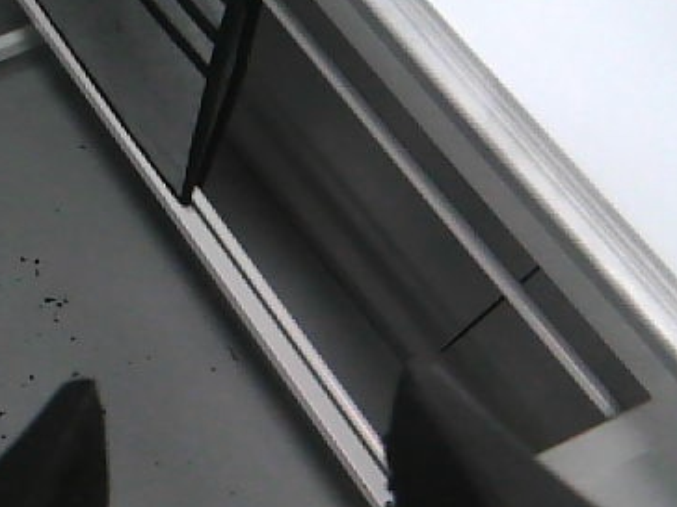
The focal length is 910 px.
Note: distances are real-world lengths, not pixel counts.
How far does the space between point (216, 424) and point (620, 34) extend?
33.57 inches

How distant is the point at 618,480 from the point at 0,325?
817 millimetres

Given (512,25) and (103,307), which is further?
(103,307)

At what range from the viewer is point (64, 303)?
3.635ft

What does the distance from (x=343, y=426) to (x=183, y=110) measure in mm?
270

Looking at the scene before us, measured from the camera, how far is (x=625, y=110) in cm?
33.5

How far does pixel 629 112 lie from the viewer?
13.19 inches

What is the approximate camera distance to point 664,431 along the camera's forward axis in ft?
1.369

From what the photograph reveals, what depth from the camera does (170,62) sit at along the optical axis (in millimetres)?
620

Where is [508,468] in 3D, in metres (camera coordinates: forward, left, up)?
(0.090, -0.016, -0.020)

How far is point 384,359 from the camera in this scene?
1.169m

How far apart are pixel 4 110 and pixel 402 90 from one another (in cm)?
93.2

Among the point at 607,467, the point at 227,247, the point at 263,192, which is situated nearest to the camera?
the point at 607,467

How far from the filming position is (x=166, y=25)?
593 mm

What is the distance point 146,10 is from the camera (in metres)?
0.610

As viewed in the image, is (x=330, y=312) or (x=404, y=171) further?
(x=330, y=312)

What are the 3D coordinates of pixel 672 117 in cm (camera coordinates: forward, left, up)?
(32.8, -11.5, 4.8)

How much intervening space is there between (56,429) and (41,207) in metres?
1.116

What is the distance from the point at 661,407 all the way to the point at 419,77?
17.5 centimetres

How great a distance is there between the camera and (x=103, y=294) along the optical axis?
112.5cm

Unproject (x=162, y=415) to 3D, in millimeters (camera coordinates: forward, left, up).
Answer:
(1086, 209, -192)

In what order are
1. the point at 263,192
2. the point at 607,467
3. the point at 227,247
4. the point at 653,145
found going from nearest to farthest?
the point at 653,145 < the point at 607,467 < the point at 227,247 < the point at 263,192

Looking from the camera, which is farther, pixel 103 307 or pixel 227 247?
pixel 103 307
